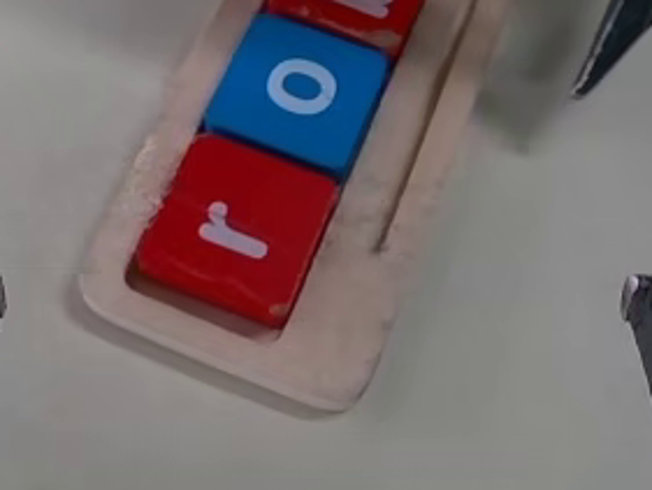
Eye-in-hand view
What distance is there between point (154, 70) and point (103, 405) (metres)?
I'd say 0.076 metres.

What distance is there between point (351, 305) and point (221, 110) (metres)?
I'd say 0.048 metres.

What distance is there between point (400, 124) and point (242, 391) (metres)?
I'd say 0.066 metres.

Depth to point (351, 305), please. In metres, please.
The depth is 0.179 metres.

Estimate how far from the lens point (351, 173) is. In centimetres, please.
I'd say 19.0 centimetres.

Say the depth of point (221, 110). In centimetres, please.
Somewhere near 18.8 centimetres.

